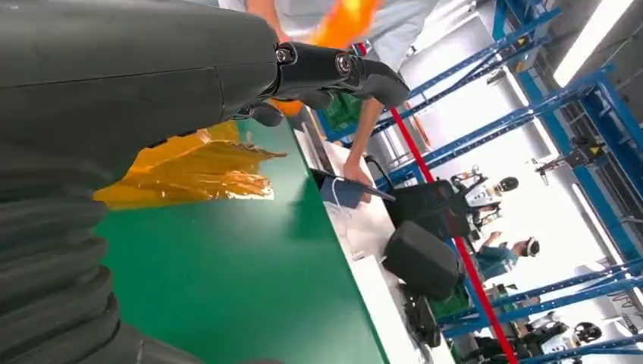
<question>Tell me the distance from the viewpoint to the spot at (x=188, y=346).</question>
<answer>34.3 centimetres</answer>
